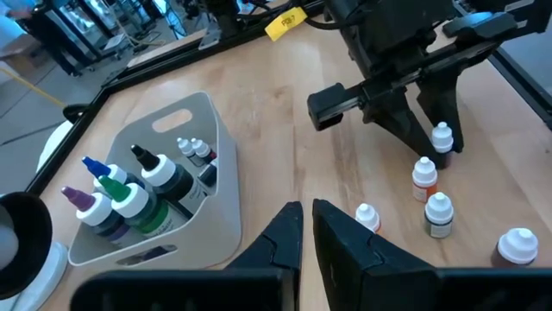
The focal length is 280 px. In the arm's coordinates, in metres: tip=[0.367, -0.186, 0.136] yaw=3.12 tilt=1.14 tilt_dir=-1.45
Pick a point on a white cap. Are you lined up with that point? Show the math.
White cap: at (366, 216)
Going straight down, the gripper lands: below the picture
Error right in the picture: about 0.026 m
Error up in the picture: about 0.051 m
Picture right, in the arm's axes = (cos(yaw), sin(yaw)) = (cos(3.12), sin(3.12)) = (-1.000, 0.022)
Picture up, in the arm's axes = (-sin(yaw), cos(yaw)) = (-0.022, -1.000)
Move = error right * picture right + error up * picture up = 0.026 * (-1.000, 0.022) + 0.051 * (-0.022, -1.000) = (-0.027, -0.050) m
Target = tip + move = (0.367, -0.186) + (-0.027, -0.050) = (0.340, -0.236) m
Length of the move = sqrt((-0.027)^2 + (-0.050)^2) = 0.057 m
Lined up (within 0.02 m)? 0.057 >= 0.02, so no
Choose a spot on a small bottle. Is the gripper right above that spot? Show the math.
Small bottle: at (424, 173)
Going straight down, the gripper lands: below the picture
Error right in the picture: about 0.076 m
Error up in the picture: about 0.079 m
Picture right, in the arm's axes = (cos(yaw), sin(yaw)) = (cos(3.12), sin(3.12)) = (-1.000, 0.022)
Picture up, in the arm's axes = (-sin(yaw), cos(yaw)) = (-0.022, -1.000)
Move = error right * picture right + error up * picture up = 0.076 * (-1.000, 0.022) + 0.079 * (-0.022, -1.000) = (-0.078, -0.077) m
Target = tip + move = (0.367, -0.186) + (-0.078, -0.077) = (0.289, -0.263) m
Length of the move = sqrt((-0.078)^2 + (-0.077)^2) = 0.110 m
Lined up (within 0.02 m)? 0.110 >= 0.02, so no
